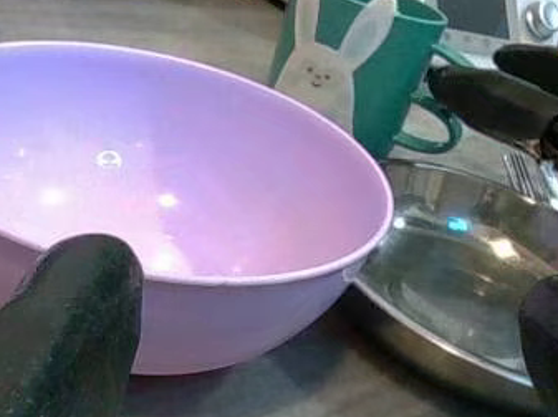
**Tell me if the spot at pixel 103,115 is nearer to the camera than 31 centimeters.**
yes

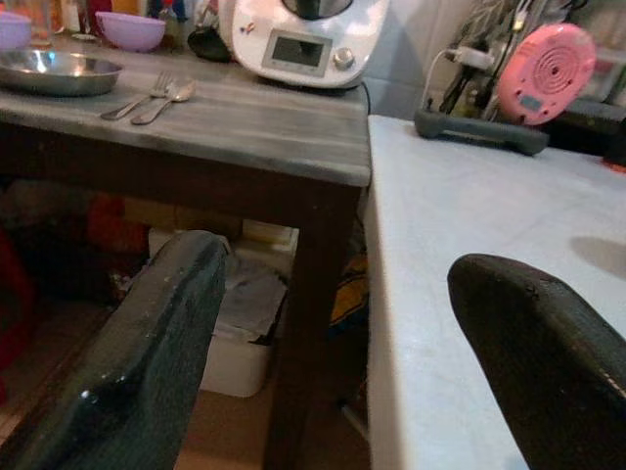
**Tell me if the spot at pixel 168,336 is nearer to the camera than 4 centimeters.**
no

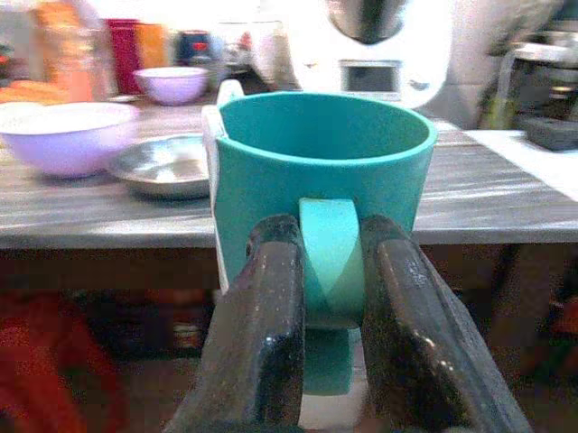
**Tell me if the spot at pixel 556,58 is nearer to the camera than 38 centimeters.**
no

